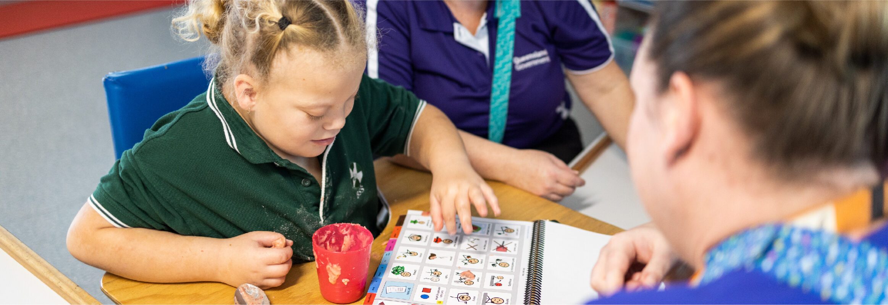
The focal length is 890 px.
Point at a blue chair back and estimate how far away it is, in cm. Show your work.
Position in the image: (149, 97)
Edges: (111, 122), (202, 61)
Apparent span = √((202 − 111)² + (122 − 61)²) = 110 px
True span ≈ 16.1 cm
Distance = focal length × true span / apparent span = 890 × 16.1 / 110 = 130.3 cm
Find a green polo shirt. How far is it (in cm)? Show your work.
Position in the image: (251, 176)
Edges: (89, 200), (406, 147)
Apparent span = √((406 − 89)² + (200 − 147)²) = 321 px
True span ≈ 42.1 cm
Distance = focal length × true span / apparent span = 890 × 42.1 / 321 = 116.7 cm
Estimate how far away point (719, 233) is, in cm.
78.1
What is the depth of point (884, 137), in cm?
73.7
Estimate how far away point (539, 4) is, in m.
1.614
